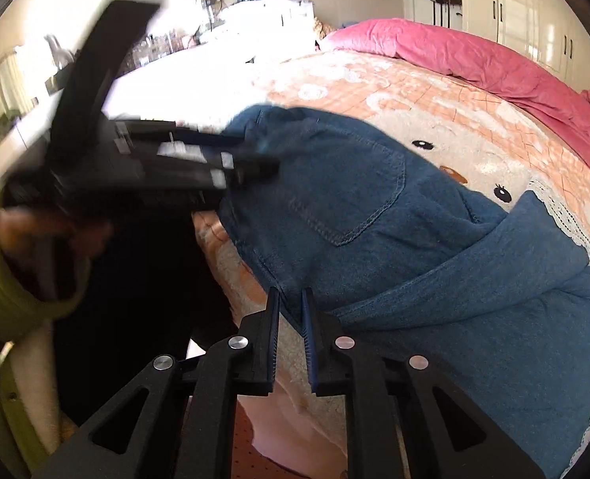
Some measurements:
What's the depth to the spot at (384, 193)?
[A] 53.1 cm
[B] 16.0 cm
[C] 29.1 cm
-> B
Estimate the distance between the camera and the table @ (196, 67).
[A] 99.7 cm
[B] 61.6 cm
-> A
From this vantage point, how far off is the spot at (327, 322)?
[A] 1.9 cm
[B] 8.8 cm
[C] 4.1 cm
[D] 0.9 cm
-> B
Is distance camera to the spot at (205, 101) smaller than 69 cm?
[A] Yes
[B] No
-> A
